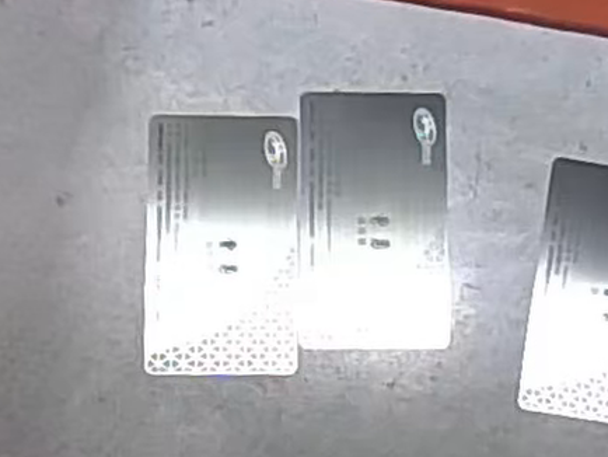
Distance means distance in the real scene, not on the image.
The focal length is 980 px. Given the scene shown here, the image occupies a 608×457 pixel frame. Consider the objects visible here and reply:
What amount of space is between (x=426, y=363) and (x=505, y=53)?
0.112 meters

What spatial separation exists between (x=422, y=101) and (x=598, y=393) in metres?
0.118

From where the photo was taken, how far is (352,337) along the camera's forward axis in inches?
13.03

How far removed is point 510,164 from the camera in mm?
339

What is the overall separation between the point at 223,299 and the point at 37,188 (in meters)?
0.073

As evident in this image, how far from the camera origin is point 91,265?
338 mm

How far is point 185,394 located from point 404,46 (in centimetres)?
14.1

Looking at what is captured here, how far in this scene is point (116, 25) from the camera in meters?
0.350

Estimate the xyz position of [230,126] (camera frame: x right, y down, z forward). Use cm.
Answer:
(-2.5, -3.4, 34.4)

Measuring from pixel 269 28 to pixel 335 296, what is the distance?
0.316 ft

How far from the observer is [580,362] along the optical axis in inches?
12.94

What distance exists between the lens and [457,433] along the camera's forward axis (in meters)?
0.324

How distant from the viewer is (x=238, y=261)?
0.336 meters

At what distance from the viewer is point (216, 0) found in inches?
13.86

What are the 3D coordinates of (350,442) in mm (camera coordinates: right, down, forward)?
(16, 72, 326)

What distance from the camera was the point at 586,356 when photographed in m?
0.329

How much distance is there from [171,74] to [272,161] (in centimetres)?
4.6

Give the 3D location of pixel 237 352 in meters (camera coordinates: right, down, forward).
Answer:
(-0.022, 0.042, 0.332)
